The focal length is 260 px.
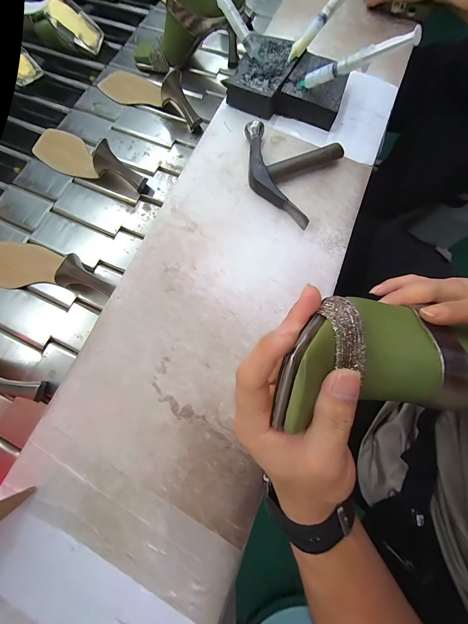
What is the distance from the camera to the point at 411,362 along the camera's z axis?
198 mm

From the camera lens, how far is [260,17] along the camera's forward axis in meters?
0.520

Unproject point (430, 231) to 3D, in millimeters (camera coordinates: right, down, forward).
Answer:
(679, -286, 903)

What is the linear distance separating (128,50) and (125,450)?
73.2cm

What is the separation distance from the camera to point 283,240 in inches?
13.18

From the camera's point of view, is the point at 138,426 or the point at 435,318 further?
the point at 138,426

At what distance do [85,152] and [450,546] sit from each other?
726 millimetres

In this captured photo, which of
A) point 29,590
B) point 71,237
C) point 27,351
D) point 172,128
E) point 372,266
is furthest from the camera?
point 372,266

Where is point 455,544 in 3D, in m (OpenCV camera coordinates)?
(0.228, 0.237, 0.301)

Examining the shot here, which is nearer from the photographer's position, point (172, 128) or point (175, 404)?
point (175, 404)

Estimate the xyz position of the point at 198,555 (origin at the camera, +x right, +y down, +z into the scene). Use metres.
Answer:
(-0.034, 0.223, 0.261)

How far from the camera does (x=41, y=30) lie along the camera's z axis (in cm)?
46.4

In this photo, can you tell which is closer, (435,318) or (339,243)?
(435,318)

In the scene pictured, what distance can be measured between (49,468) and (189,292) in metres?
0.231

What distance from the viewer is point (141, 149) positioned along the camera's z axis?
0.428 meters

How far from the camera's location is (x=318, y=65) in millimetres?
368

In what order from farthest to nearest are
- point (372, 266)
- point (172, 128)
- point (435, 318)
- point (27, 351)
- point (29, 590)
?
point (372, 266) → point (172, 128) → point (27, 351) → point (29, 590) → point (435, 318)

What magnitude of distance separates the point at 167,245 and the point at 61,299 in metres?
0.186

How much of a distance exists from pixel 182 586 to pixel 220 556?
4.0cm

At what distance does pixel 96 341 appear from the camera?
0.304 meters

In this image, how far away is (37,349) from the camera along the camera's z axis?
355mm

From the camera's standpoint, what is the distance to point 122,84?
1.527ft

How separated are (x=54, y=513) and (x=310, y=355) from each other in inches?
11.74
